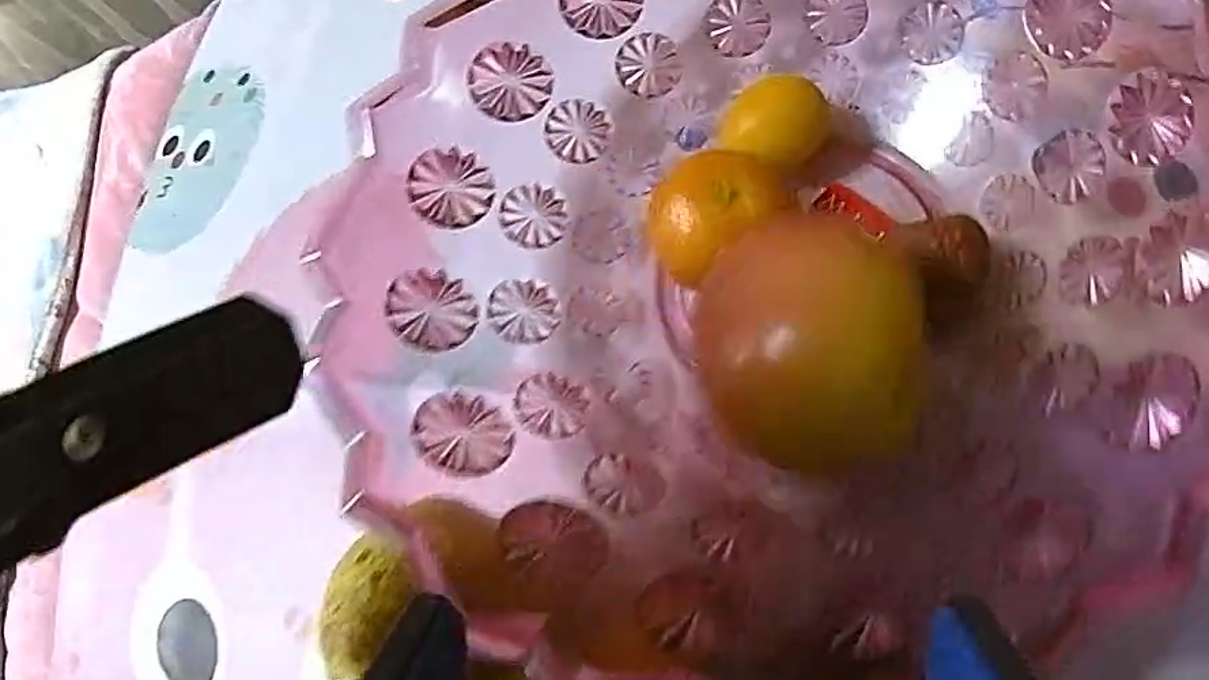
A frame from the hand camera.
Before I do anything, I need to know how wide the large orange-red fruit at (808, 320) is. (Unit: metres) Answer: 0.055
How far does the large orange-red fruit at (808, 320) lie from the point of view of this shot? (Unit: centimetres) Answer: 18.4
